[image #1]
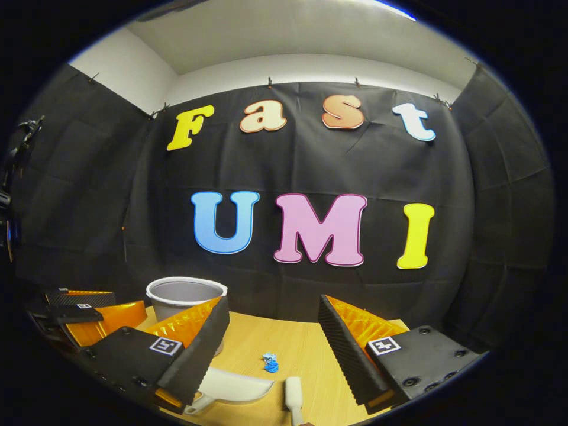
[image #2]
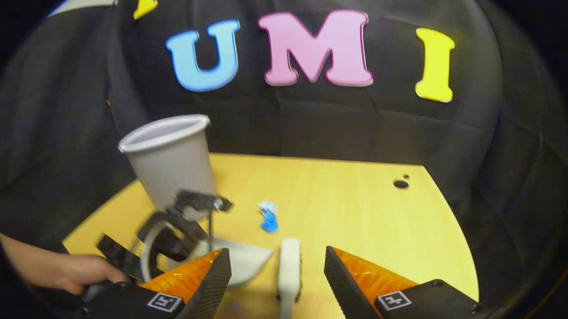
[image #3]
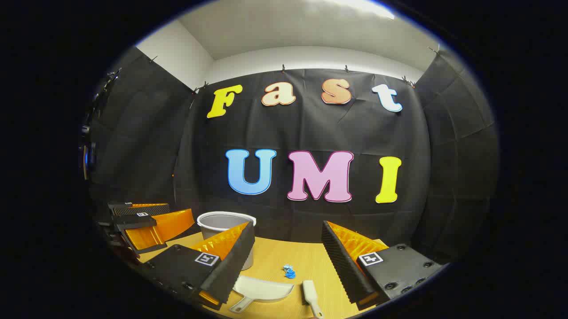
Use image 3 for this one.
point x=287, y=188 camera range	79.5 centimetres
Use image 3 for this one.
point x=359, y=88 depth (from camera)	79.6 centimetres
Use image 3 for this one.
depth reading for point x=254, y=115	91.6 centimetres
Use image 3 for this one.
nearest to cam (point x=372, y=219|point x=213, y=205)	Point x=372, y=219
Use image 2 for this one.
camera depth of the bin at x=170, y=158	35.3 centimetres
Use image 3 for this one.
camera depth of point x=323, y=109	81.9 centimetres
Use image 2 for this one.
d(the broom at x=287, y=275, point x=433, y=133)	72.6 centimetres
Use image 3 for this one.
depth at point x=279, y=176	81.6 centimetres
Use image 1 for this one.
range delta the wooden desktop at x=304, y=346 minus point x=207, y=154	-40.8 centimetres
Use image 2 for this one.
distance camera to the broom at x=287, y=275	25.8 centimetres
